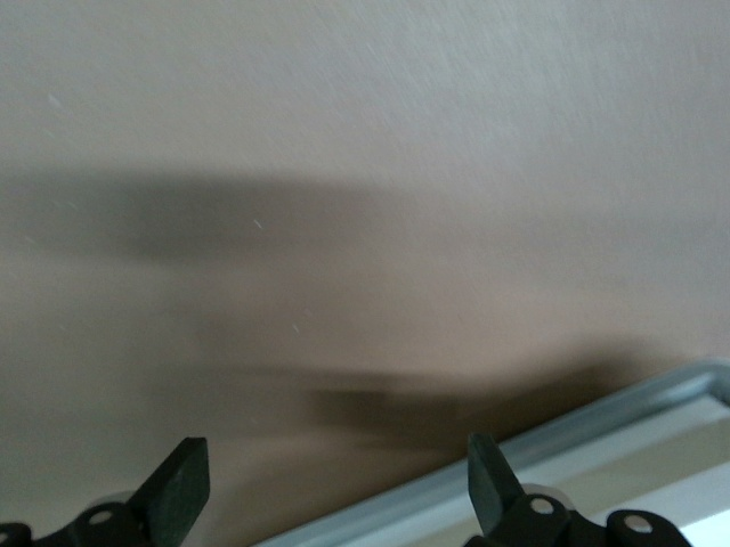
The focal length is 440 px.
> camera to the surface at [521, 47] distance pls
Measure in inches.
Somewhere near 6.0 in.
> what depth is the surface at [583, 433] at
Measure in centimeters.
It's about 19.1 cm away.
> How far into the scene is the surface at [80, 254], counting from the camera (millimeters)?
170 mm.
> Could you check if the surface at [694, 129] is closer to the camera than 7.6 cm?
No.
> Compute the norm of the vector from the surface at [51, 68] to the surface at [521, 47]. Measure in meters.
Roughly 0.161 m.
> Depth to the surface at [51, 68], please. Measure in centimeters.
14.9 cm, roughly.
